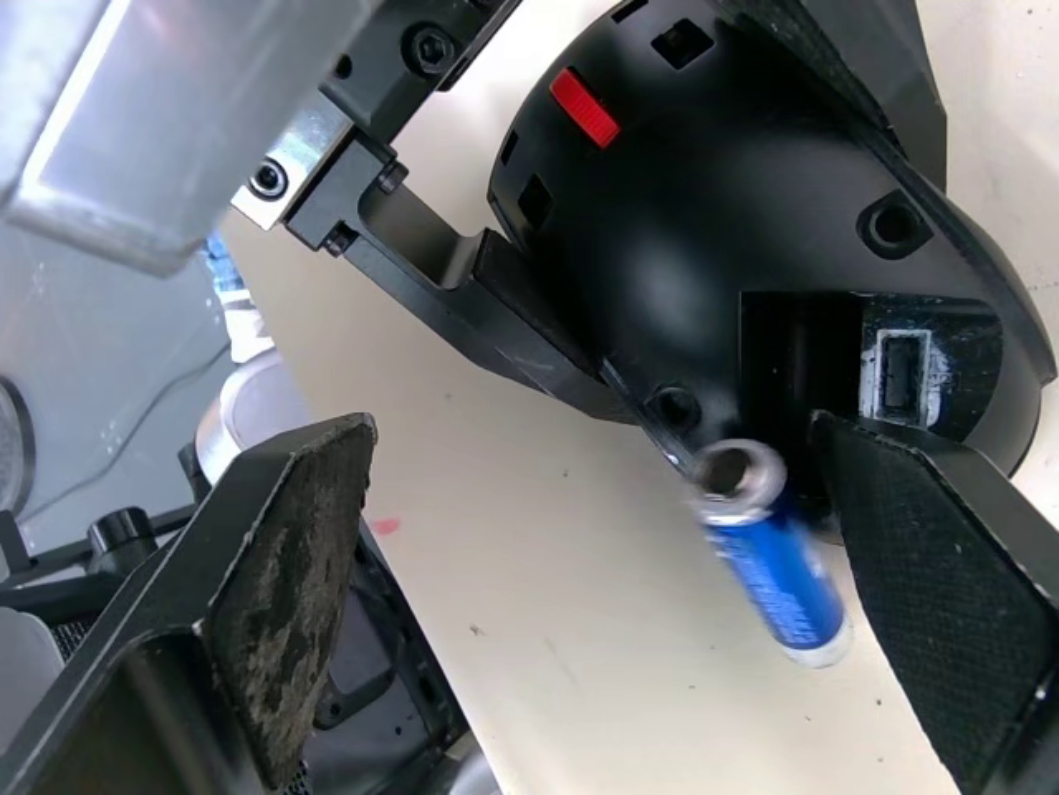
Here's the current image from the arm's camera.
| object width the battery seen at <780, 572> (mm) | 12 |
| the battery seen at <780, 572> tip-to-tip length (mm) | 39 |
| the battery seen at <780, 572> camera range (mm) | 95 |
